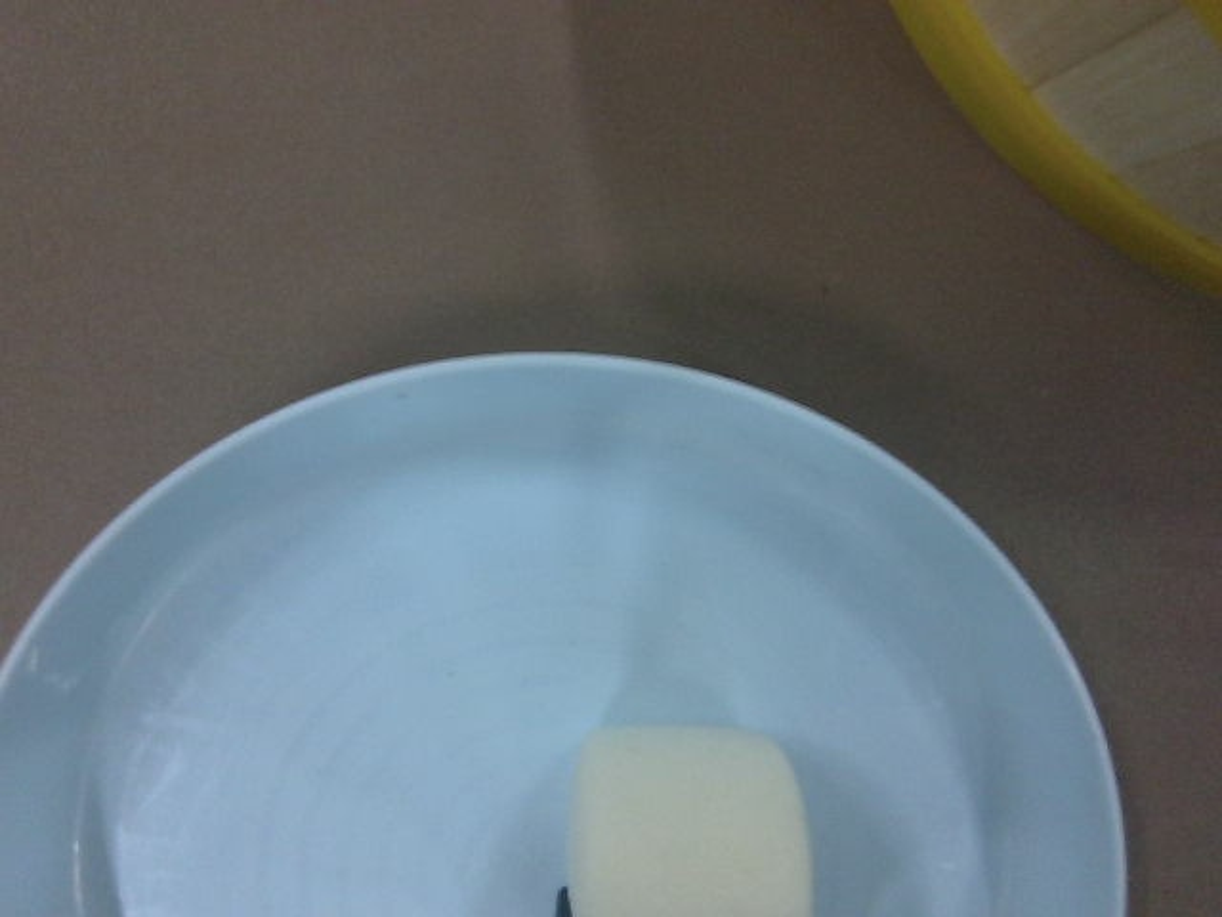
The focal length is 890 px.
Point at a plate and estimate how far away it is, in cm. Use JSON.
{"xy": [382, 574], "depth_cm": 14.7}
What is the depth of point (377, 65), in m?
0.141
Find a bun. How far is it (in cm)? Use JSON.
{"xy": [692, 822], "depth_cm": 12.9}
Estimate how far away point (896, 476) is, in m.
0.133
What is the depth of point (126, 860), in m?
0.150
